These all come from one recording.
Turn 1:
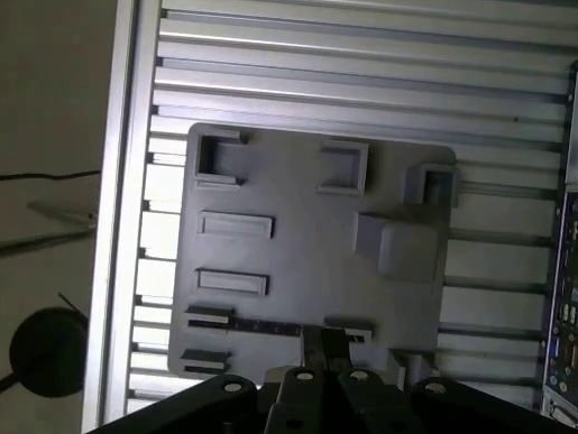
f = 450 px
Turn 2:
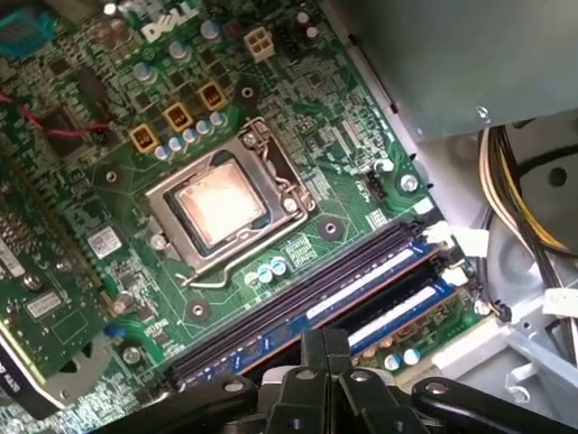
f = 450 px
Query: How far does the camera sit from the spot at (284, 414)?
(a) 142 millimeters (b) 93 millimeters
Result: (b) 93 millimeters
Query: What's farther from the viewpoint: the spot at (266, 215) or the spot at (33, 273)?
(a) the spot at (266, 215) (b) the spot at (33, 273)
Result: (a) the spot at (266, 215)
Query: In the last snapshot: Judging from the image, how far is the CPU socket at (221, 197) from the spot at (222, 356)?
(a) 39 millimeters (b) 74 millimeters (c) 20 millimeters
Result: (b) 74 millimeters
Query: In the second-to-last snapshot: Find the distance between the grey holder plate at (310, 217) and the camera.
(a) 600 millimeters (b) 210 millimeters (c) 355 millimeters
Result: (c) 355 millimeters
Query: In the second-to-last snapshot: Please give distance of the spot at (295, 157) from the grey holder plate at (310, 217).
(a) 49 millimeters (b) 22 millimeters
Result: (a) 49 millimeters
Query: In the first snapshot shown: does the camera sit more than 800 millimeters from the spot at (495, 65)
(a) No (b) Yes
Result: (a) No
